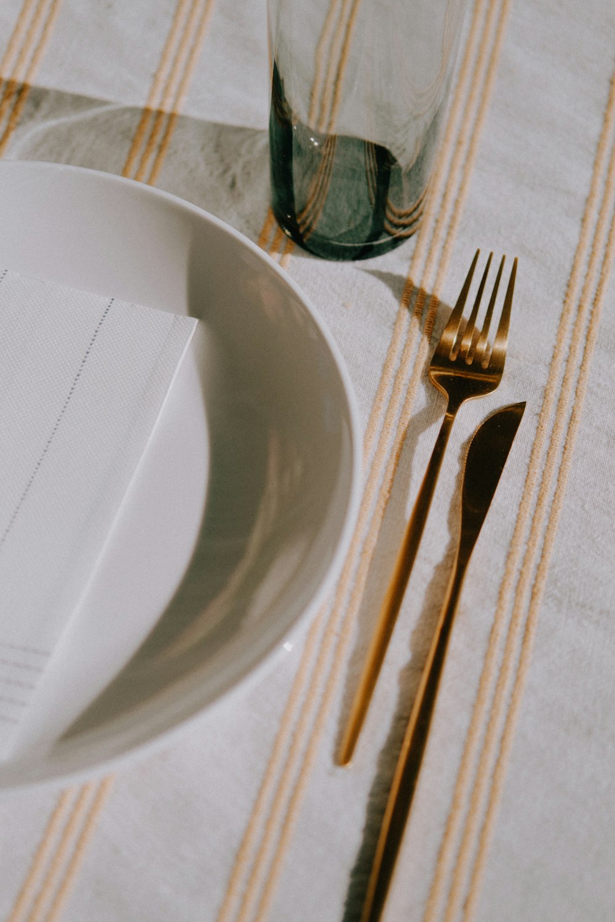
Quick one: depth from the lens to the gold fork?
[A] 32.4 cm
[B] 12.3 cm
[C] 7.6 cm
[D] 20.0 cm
[A]
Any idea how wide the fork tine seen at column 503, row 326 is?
0.4 cm.
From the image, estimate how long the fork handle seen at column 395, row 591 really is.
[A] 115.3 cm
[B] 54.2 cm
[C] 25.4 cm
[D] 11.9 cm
[D]
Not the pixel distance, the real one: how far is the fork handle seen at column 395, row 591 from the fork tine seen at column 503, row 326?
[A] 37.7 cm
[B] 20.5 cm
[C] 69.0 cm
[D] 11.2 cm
[D]
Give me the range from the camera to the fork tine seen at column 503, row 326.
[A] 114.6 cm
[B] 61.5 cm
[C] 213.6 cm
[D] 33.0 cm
[D]
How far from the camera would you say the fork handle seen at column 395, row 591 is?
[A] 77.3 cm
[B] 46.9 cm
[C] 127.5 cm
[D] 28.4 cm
[D]
